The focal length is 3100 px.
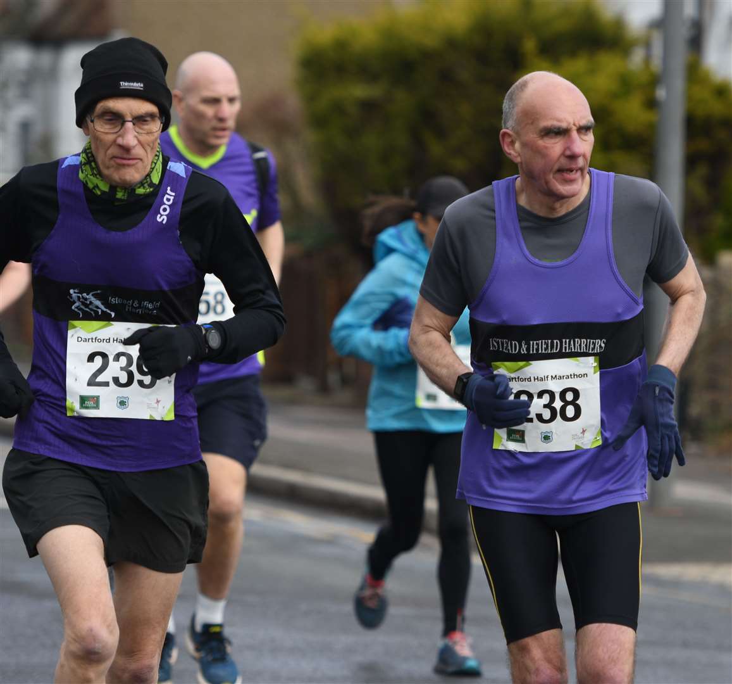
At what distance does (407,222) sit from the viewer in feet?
44.4

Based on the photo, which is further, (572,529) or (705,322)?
(705,322)

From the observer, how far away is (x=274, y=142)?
165ft

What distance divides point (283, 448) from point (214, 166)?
15996mm

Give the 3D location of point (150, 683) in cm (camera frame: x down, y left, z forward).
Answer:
(93, 59, 843)

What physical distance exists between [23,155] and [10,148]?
35.4 inches

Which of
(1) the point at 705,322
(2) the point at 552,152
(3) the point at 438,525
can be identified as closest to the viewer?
(2) the point at 552,152

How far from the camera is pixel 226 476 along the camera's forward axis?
1175cm

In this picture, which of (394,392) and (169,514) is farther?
(394,392)

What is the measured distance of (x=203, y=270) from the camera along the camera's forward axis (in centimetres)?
855

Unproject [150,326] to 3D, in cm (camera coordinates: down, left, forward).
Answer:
(-4, 58, 835)

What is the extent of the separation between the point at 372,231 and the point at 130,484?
225 inches

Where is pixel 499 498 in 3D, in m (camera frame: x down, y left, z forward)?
(0.42, -0.36, 8.41)

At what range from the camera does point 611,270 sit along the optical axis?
8.32 meters

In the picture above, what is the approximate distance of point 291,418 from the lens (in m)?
35.5

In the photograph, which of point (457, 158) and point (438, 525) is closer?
point (438, 525)

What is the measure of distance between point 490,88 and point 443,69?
86 centimetres

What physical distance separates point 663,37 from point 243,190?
33.9ft

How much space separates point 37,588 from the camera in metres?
15.7

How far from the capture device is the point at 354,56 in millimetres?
35812

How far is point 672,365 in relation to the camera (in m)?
8.46

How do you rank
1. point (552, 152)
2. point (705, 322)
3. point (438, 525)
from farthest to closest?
point (705, 322) → point (438, 525) → point (552, 152)

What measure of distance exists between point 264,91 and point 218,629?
50415mm
